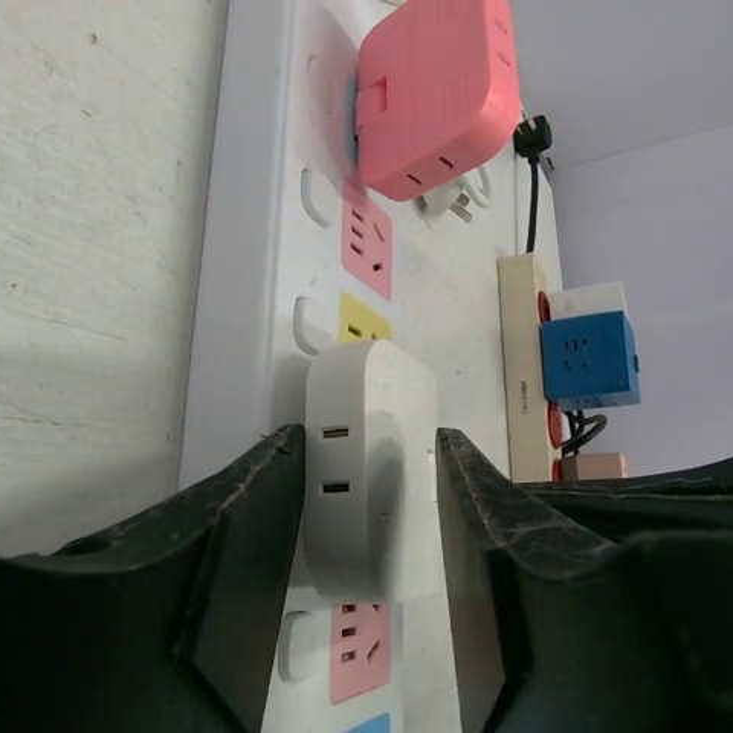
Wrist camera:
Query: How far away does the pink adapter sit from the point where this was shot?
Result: Measured from the camera, the pink adapter is 179 millimetres away.
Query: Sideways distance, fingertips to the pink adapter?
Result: To line the gripper up with the pink adapter, it needs to move 21 millimetres right.
